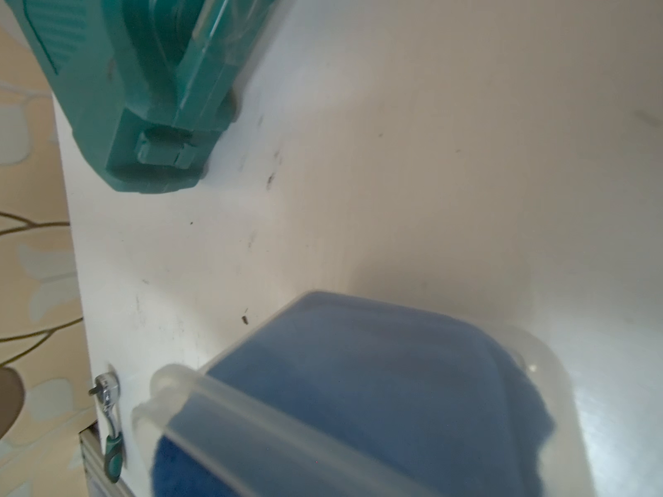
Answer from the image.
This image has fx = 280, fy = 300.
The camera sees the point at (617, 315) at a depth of 8.8 cm.
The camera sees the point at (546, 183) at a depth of 9.2 cm.
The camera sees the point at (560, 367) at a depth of 9.9 cm.
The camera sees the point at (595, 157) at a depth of 8.4 cm.
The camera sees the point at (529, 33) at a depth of 8.7 cm.
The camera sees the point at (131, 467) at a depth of 37.2 cm.
